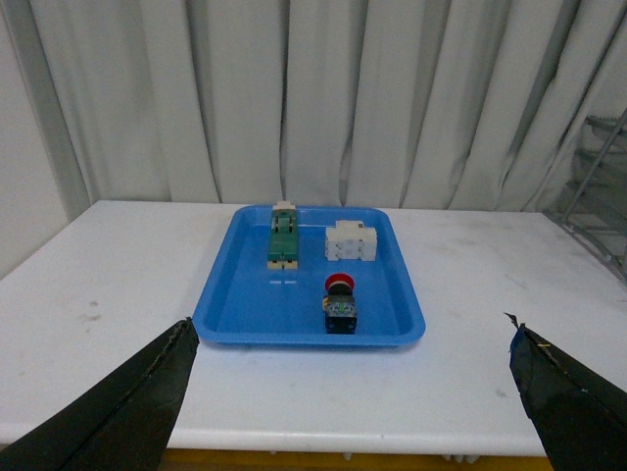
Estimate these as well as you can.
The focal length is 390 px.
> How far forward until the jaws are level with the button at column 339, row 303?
approx. 27.6 cm
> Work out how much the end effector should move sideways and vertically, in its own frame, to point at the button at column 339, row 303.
2.2 cm to the right, 21.7 cm down
